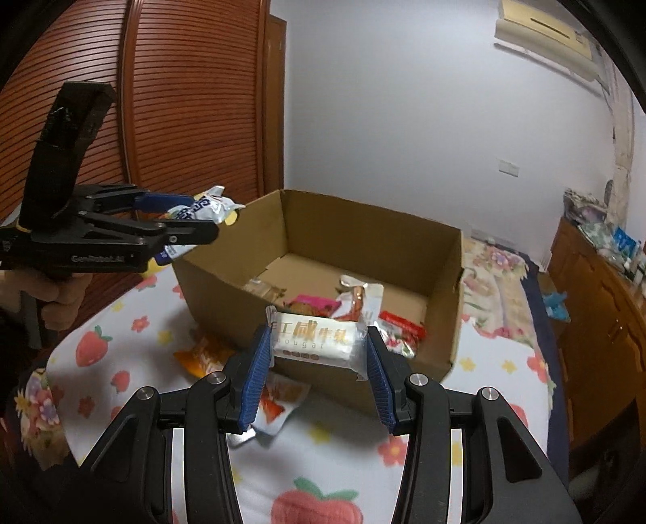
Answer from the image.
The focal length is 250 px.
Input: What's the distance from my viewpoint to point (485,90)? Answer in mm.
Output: around 1126 millimeters
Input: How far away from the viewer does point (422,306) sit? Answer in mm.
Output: around 350 millimeters
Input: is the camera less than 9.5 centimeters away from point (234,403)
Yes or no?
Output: yes
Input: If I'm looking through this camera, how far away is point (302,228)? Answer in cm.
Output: around 43.3 centimeters
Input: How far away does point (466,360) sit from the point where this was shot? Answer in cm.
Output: around 26.3 centimeters
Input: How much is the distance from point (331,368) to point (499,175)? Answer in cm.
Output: around 198.8 centimeters
